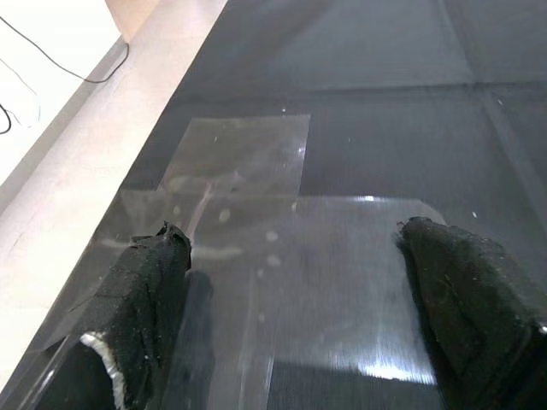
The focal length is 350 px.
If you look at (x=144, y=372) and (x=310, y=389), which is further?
(x=310, y=389)

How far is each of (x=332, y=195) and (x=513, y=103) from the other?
0.113 meters

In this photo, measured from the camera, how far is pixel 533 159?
0.506 ft

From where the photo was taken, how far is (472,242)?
0.253 ft

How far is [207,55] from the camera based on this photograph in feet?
0.854

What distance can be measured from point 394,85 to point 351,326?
0.150 meters

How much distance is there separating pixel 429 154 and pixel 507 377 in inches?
4.76

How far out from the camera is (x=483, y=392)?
67 millimetres

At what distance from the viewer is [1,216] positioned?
39.82 inches

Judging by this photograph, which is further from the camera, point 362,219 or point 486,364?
point 362,219

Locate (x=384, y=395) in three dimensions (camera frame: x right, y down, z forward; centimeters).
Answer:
(3.1, 5.5, 9.9)

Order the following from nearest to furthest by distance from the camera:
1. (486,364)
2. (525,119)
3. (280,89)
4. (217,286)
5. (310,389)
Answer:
(486,364), (310,389), (217,286), (525,119), (280,89)

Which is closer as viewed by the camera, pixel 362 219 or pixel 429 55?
pixel 362 219

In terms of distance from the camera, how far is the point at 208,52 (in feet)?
0.859

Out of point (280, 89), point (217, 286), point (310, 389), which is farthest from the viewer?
point (280, 89)

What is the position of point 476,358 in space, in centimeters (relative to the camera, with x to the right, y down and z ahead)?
(3.9, 3.0, 6.8)

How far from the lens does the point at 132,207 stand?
0.545 ft

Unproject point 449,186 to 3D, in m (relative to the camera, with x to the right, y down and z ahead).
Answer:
(0.075, -0.008, 0.149)

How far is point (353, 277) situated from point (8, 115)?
4.234ft

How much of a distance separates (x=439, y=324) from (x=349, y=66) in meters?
0.184

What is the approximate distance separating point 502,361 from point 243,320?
80 millimetres

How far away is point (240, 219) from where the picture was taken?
154 millimetres

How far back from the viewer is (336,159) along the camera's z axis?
171 millimetres
